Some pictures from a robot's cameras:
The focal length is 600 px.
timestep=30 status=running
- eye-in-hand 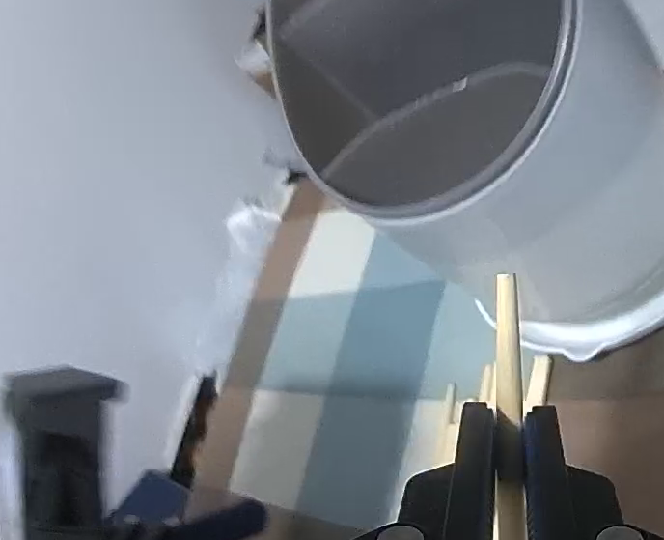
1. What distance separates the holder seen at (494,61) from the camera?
17.8 cm.
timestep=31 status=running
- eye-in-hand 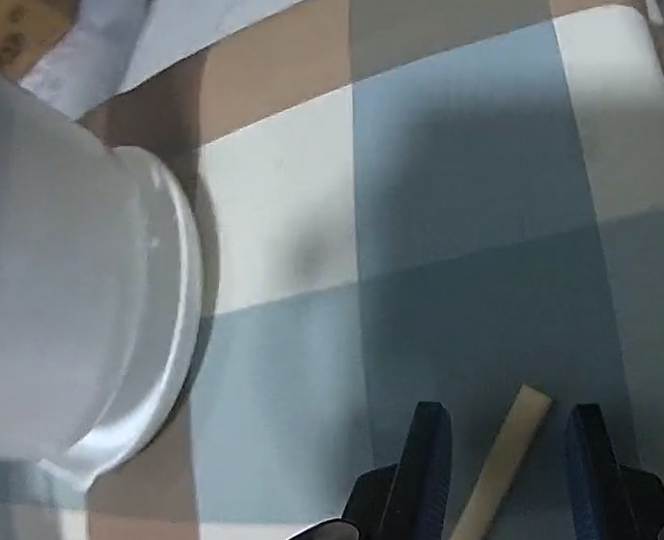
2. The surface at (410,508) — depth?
8.4 cm.
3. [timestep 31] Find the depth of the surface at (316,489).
14.3 cm.
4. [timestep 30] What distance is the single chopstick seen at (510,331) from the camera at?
12.6 cm.
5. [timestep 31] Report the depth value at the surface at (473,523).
11.9 cm.
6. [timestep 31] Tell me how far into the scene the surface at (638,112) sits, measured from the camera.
12.1 cm.
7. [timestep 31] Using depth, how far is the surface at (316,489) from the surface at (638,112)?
12.1 cm.
